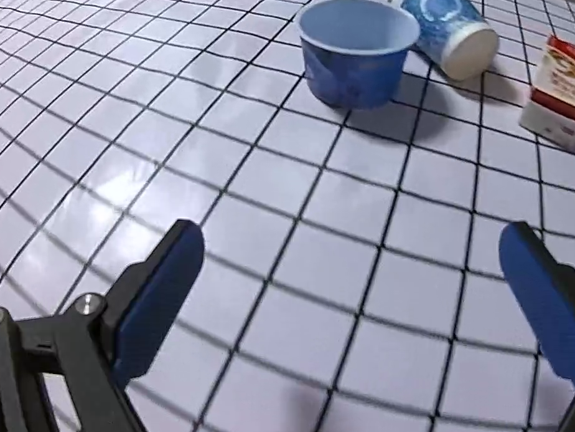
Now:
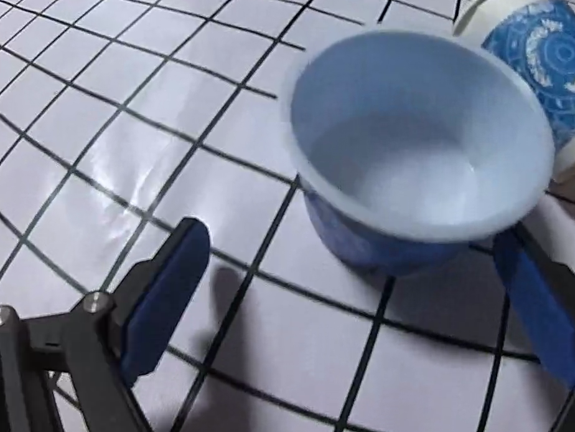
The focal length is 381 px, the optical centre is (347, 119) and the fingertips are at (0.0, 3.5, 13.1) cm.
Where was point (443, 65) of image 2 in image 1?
[372, 14]
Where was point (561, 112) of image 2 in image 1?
[439, 32]
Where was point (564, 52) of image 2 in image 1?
[441, 3]
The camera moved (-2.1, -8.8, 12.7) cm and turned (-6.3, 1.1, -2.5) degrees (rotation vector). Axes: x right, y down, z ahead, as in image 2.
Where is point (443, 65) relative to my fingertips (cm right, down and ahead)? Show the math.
Match in image 1: (372, 14)
Lens distortion: small
Without the rotation = (372, 14) rotated by (6.3, -1.1, 2.5) degrees = (371, -31)
Disparity in y = -31 - 65 = -96 px
Pixels from centre = -31 - 119 = -150 px
Depth = (focal length * move down - pixels from centre * move ahead) / disparity = (381 * (-8.8) - (-150) * 12.7) / (-96) = (-3352.8 - (-1905)) / (-96) = -1447.8 / (-96) = 15.1 cm
Right of the camera = (x - centre x) * depth / focal length = (443 - 347) * 15.1 / 381 = 3.8 cm
Down from the camera = (y - centre y) * depth / focal length = (65 - 119) * 15.1 / 381 = -2.1 cm
From the fingertips = (right, down, depth) - fingertips = (3.8, -2.1, 15.1) - (0.0, 3.5, 13.1) = (3.8, -5.6, 2.0) cm
If I closed now, would that point be between the fingertips? no
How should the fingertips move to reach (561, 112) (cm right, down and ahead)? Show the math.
Match in image 1: (439, 32)
Lens distortion: too large to triangulate
Estimated depth: about 13.9 cm
Right of the camera: about 8.8 cm
Down from the camera: about -0.3 cm
From the fingertips = (right, down, depth) - fingertips = (8.8, -0.3, 13.9) - (0.0, 3.5, 13.1) = (8.8, -3.8, 0.8) cm
If I closed now, would that point be between the fingertips? no
